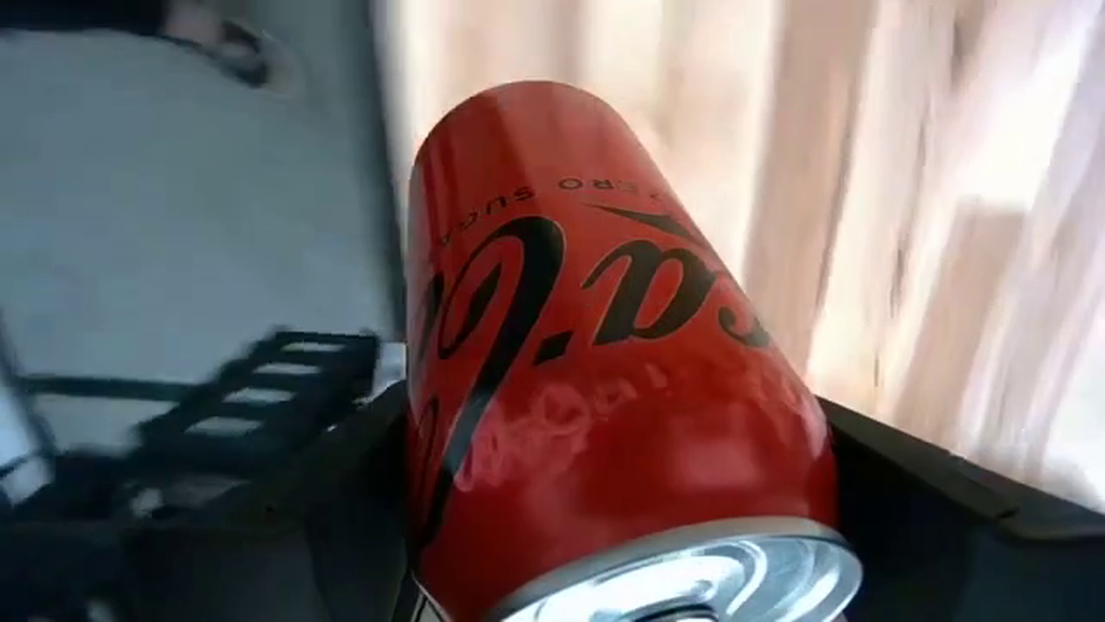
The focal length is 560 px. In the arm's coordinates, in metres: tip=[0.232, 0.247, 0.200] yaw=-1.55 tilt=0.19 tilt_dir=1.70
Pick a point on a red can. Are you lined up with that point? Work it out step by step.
Red can: at (603, 398)
Where the gripper would land: (617, 405)
Gap right in the picture ≈ 0.001 m
Gap up in the picture ≈ 0.022 m
Picture right, in the arm's axes = (cos(yaw), sin(yaw)) = (cos(-1.55), sin(-1.55)) = (0.021, -1.000)
Picture up, in the arm's axes = (-sin(yaw), cos(yaw)) = (1.000, 0.021)
Move = gap right × picture right + gap up × picture up = 0.001 × (0.021, -1.000) + 0.022 × (1.000, 0.021) = (0.022, -0.001) m
New position = tip + move = (0.232, 0.247) + (0.022, -0.001) = (0.254, 0.246) m
Distance to move = √(0.022² + (-0.001)²) = 0.022 m
Lined up (within 0.02 m)? 0.022 ≥ 0.02, so no
